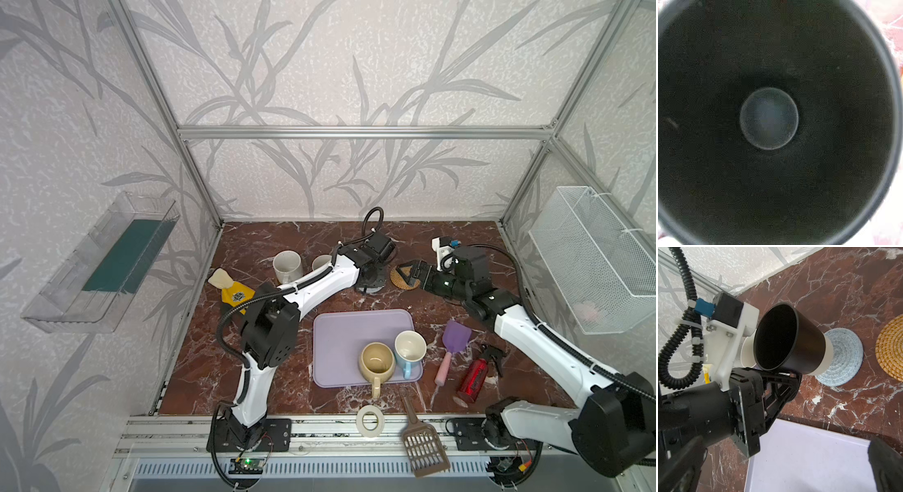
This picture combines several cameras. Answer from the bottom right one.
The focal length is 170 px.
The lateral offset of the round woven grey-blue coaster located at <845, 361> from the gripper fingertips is 11.6 cm right.
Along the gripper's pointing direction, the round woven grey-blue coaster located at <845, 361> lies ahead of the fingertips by 19.9 cm.
